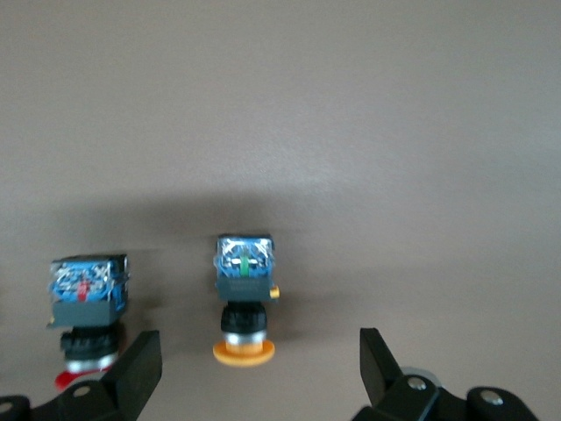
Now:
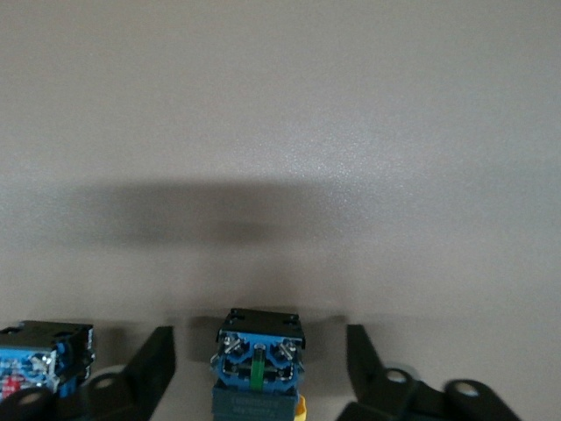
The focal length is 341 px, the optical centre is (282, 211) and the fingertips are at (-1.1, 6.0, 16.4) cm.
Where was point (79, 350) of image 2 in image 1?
[121, 267]
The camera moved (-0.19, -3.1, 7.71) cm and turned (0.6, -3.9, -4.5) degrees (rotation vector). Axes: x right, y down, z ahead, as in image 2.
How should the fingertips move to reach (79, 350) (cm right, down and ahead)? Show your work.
Match in image 1: (121, 267)
Lens distortion: small
Without the rotation = (121, 267) rotated by (-0.6, 3.9, 4.5) degrees = (144, 257)
Shift in y = 257 − 350 = -93 px
Pixels from centre = 257 − 211 = 46 px
Depth = (focal length × move down − pixels from centre × move ahead) / shift = (341 × (-3.1) − 46 × 7.71) / (-93) = (-1057.1 − 354.66) / (-93) = -1411.76 / (-93) = 15.2 cm
Right of the camera ≈ -9.2 cm
Down from the camera ≈ 6.3 cm
From the fingertips = (right, down, depth) − fingertips = (-9.2, 6.3, 15.2) − (-1.1, 6.0, 16.4) = (-8.1, 0.3, -1.2) cm
Between the fingers? no
